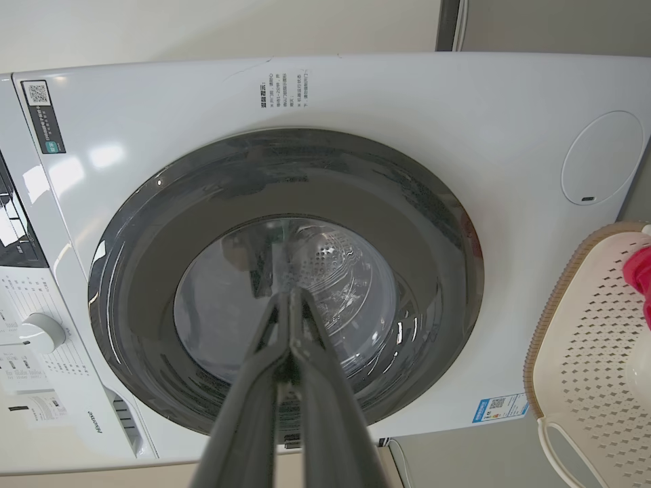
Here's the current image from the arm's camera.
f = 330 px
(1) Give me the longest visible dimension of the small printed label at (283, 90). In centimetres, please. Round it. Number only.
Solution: 5
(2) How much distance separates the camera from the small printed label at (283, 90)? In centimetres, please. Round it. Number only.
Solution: 31
